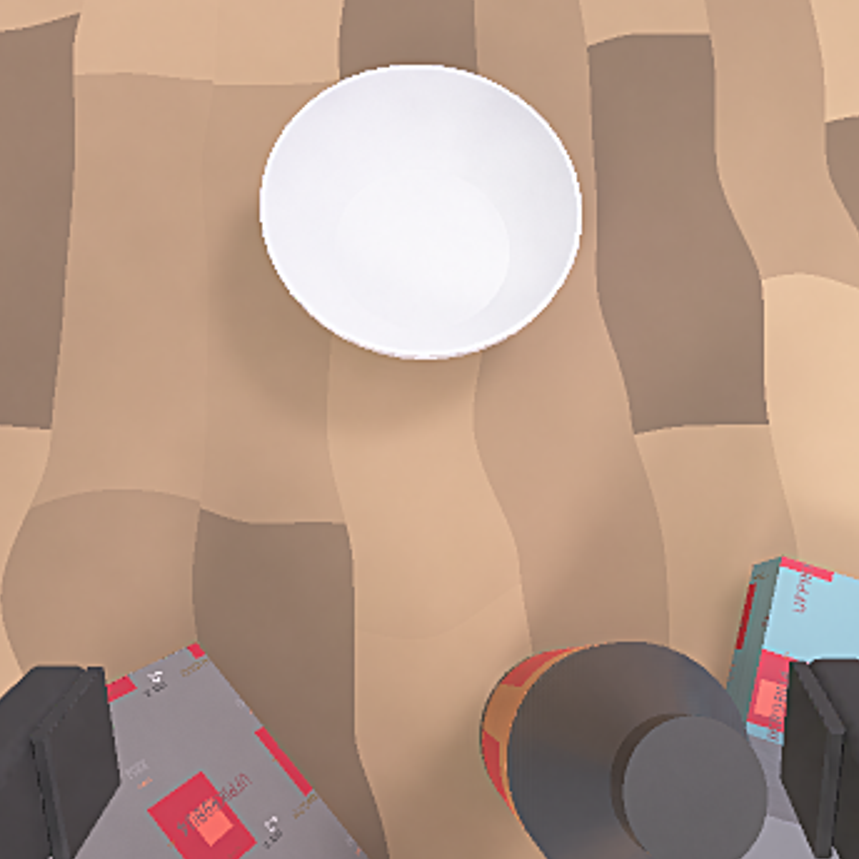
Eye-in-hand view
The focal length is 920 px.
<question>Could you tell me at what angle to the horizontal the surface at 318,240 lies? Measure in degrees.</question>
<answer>46</answer>
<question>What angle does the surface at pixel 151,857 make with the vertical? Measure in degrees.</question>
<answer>26</answer>
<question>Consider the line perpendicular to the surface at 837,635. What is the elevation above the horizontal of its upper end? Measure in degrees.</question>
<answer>90</answer>
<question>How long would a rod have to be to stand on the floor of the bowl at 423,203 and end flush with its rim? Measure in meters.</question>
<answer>0.038</answer>
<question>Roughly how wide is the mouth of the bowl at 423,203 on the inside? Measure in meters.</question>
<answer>0.120</answer>
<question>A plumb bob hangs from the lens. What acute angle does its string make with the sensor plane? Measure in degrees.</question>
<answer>75</answer>
